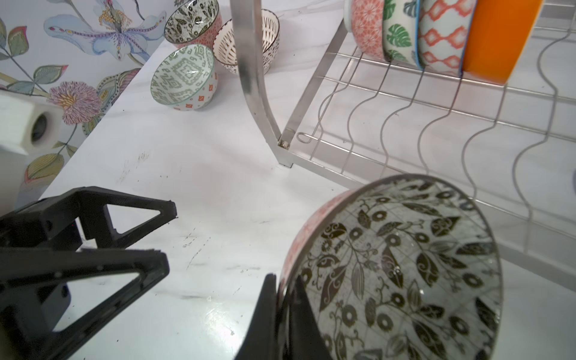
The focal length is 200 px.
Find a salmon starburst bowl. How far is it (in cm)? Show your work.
Pixel: (364, 28)
Opposite edges: (351, 31), (382, 30)
Size in the image = sqrt((382 - 351)^2 + (31 - 30)^2) = 31 px
True size: about 3.5 cm
Distance from the camera = focal length * true size / size in the image = 200 * 3.5 / 31 = 22.6 cm
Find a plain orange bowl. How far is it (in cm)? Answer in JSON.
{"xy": [495, 37], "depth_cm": 17.0}
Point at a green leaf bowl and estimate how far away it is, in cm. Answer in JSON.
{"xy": [397, 34], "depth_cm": 20.4}
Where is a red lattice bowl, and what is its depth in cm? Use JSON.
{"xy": [442, 37], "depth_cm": 18.6}
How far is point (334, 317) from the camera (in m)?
0.109
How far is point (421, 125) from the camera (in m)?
0.255
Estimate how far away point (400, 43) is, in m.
0.209
